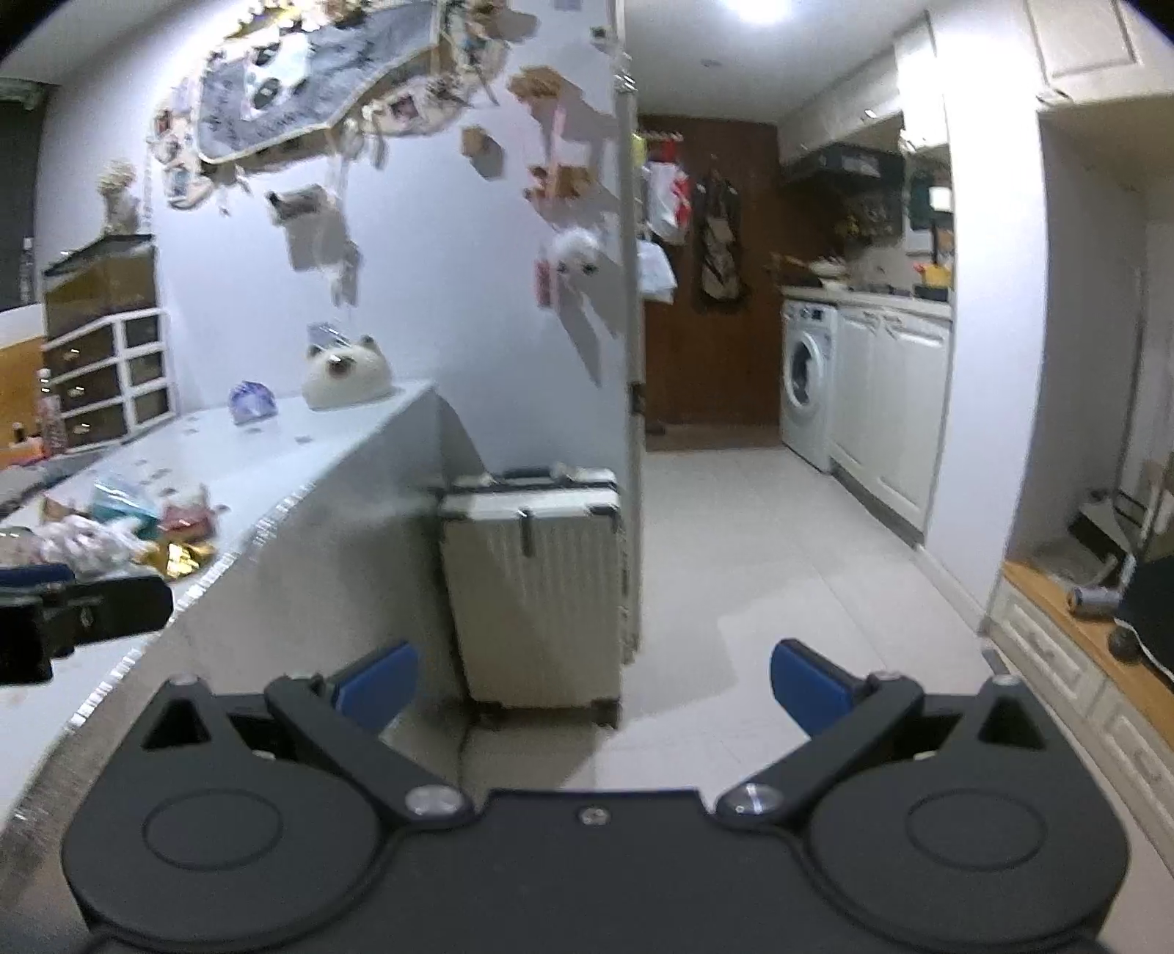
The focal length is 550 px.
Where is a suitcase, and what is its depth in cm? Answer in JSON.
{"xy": [532, 544], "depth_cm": 100.8}
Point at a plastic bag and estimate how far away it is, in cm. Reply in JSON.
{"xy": [658, 282], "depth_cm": 250.4}
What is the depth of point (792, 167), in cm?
253.4
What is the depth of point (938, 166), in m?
1.450
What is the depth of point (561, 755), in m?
1.113
